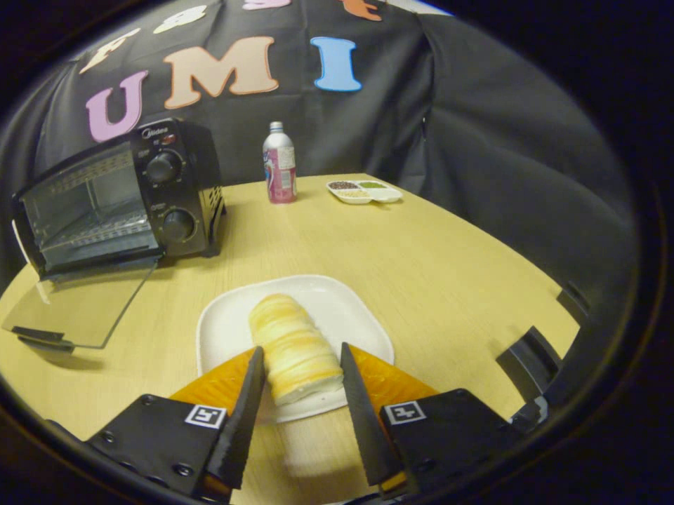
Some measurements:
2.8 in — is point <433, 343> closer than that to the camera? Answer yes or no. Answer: no
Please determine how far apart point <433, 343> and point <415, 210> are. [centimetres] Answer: 34.9 cm
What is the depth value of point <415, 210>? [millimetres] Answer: 453 mm
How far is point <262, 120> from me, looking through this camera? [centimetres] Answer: 57.2 cm
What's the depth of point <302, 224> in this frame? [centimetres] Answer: 37.3 cm
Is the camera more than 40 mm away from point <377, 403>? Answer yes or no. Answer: yes
